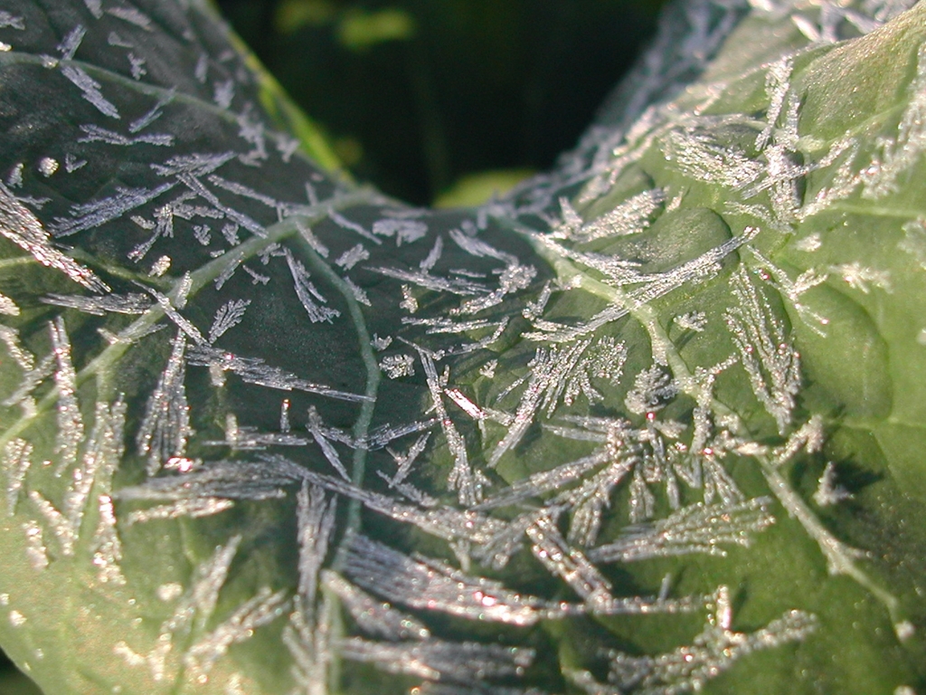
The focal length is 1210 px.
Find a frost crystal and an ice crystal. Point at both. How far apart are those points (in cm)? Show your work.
Frost crystal: at (689, 533), depth ≈ 8.0 cm
Ice crystal: at (440, 658), depth ≈ 7.5 cm
Difference in the image plane ≈ 1.8 cm
Depth difference = 8.0 - 7.5 = 0.5 cm
Total distance = sqrt(difference in the image plane^2 + depth difference^2) = sqrt(1.8^2 + 0.5^2) = 1.9 cm
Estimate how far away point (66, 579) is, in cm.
7.8
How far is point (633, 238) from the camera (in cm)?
9.7
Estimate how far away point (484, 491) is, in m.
0.082
